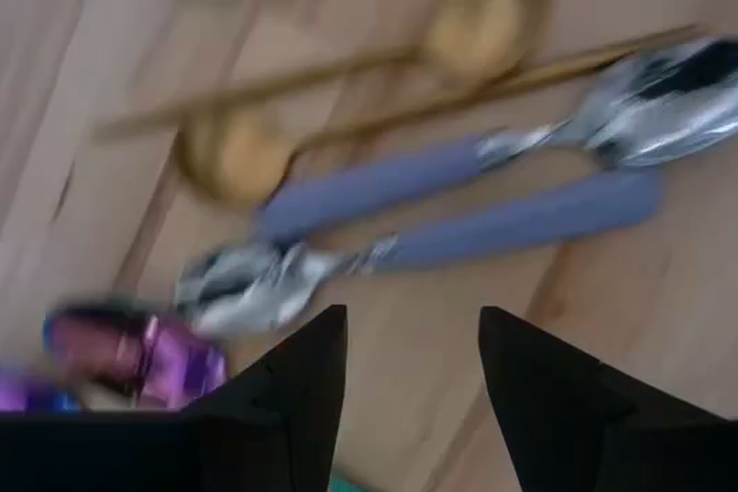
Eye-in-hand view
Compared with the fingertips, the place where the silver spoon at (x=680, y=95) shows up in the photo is higher.
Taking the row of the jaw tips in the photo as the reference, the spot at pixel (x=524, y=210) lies above it.
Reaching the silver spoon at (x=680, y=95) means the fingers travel 79 mm right, 54 mm up and 43 mm forward.
